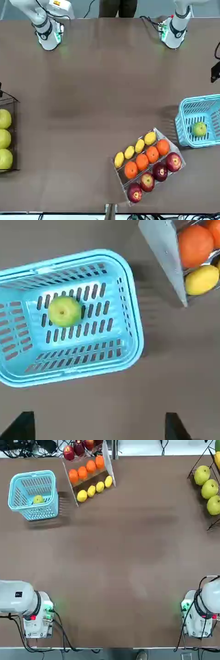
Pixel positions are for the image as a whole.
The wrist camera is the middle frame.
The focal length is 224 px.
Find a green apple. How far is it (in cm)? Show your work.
Location: (65, 311)
Endpoints: (48, 311), (81, 311)
Size in pixels = 81 - 48 = 33 px
Real size: about 8.2 cm
Depth = focal length * real size / size in pixels = 224 * 8.2 / 33 = 55.7 cm
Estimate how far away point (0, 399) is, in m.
0.674
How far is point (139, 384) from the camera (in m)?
0.646
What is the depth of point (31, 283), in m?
0.498
